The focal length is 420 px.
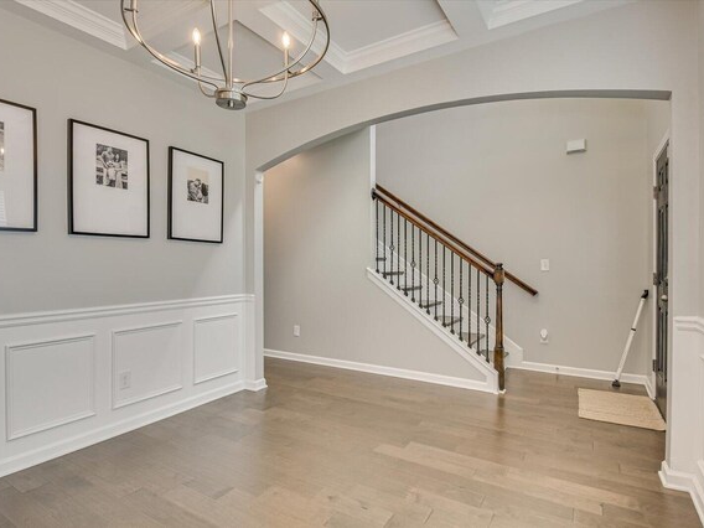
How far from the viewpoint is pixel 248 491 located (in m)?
2.15

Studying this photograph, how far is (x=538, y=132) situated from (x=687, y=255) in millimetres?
2729

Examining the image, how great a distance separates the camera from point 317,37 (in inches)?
111

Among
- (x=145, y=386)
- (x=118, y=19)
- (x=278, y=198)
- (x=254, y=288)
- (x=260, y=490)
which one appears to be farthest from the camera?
(x=278, y=198)

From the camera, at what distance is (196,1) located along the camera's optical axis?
2.34 m

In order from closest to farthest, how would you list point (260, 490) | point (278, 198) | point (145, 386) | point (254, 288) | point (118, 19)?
point (260, 490), point (118, 19), point (145, 386), point (254, 288), point (278, 198)

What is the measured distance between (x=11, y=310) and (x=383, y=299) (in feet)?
9.98

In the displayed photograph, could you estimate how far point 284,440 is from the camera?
277 cm

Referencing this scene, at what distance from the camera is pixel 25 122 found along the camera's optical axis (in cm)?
236

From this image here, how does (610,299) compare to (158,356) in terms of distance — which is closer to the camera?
(158,356)

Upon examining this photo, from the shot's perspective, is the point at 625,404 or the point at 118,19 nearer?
the point at 118,19

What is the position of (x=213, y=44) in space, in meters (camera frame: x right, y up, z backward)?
(-0.95, 1.51, -2.87)

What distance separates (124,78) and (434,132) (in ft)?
11.3

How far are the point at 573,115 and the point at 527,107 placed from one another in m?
0.47

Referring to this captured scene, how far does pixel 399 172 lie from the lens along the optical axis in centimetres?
540

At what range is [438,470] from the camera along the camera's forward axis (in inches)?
93.7

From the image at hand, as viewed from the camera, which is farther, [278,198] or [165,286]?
[278,198]

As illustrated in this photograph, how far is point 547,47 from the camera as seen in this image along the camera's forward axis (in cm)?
255

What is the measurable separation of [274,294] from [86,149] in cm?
284

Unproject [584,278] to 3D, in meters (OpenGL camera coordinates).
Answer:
(2.35, -0.14, -4.34)

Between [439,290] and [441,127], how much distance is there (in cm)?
196

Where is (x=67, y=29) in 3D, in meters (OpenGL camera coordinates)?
(-1.71, 1.41, -2.49)

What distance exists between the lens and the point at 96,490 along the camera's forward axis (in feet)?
7.02
